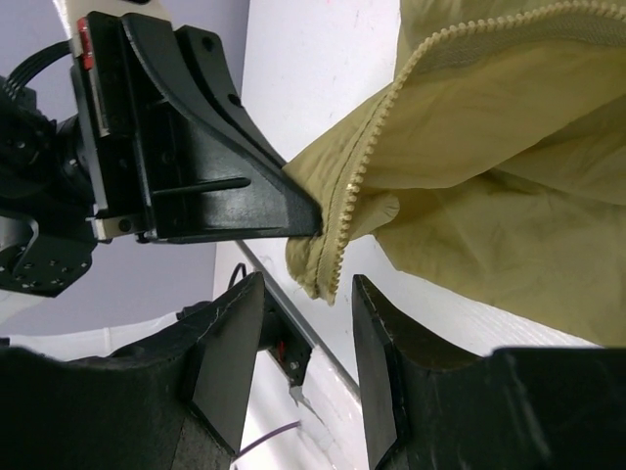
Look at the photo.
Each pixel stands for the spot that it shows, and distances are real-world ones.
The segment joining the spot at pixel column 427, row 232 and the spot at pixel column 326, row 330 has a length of 9.2in.
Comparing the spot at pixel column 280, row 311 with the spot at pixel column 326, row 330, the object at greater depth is the spot at pixel column 280, row 311.
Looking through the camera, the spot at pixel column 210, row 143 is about 6.2in away.
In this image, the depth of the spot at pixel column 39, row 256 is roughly 9.4in.
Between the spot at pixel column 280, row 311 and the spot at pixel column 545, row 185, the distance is 16.4in.
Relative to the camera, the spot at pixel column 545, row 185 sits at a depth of 8.7in.
